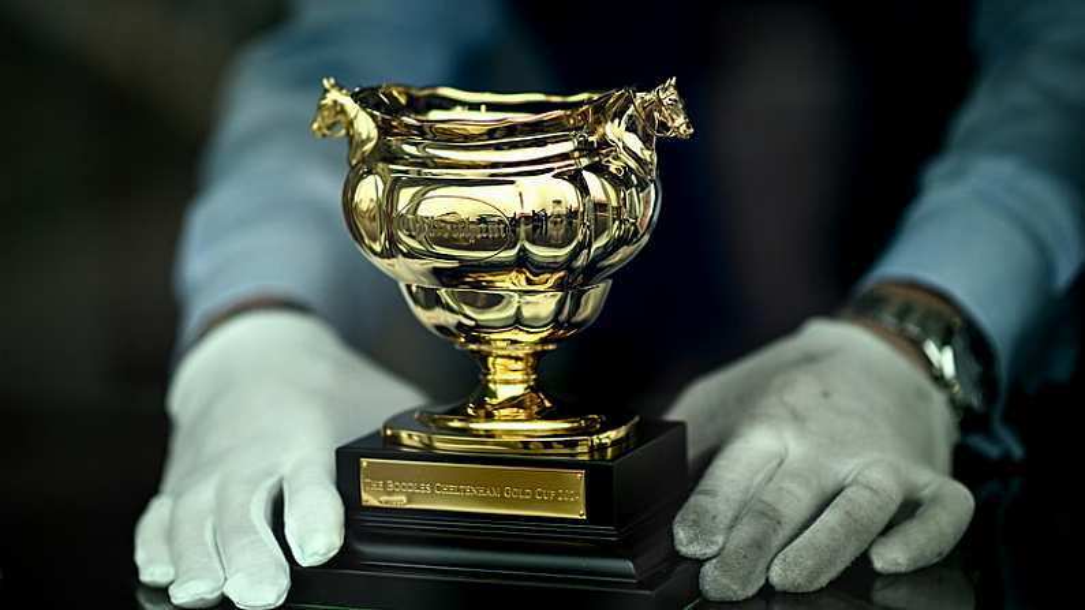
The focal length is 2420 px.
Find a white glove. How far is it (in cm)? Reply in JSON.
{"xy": [818, 464], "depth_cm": 94.9}
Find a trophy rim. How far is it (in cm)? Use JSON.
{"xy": [479, 105], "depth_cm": 94.8}
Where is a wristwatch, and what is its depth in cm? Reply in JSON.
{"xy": [934, 344], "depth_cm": 106.7}
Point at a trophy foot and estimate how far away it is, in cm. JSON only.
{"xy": [515, 433], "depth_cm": 91.2}
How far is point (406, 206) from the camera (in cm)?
88.8
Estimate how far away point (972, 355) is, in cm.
108.2
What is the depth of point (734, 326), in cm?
132.0
